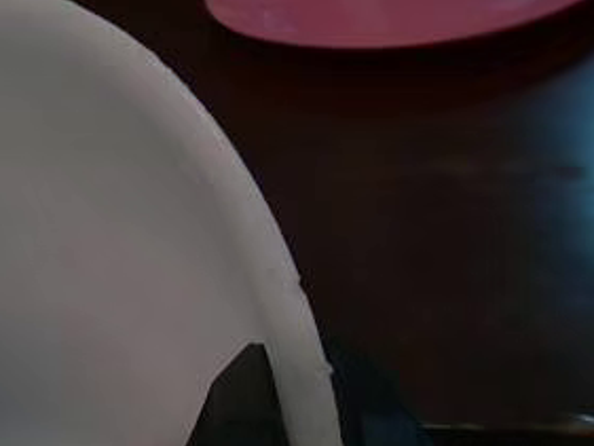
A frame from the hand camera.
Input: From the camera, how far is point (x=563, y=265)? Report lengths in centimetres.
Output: It's about 26.9 cm away.
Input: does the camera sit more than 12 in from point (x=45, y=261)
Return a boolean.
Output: False
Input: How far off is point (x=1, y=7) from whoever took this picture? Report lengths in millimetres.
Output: Point (x=1, y=7) sits about 103 mm away.
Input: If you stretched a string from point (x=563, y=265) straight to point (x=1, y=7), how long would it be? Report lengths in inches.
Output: Roughly 8.1 in.
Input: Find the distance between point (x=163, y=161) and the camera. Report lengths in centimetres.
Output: That's 10.2 cm.
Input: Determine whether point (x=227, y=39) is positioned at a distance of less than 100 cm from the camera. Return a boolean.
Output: True
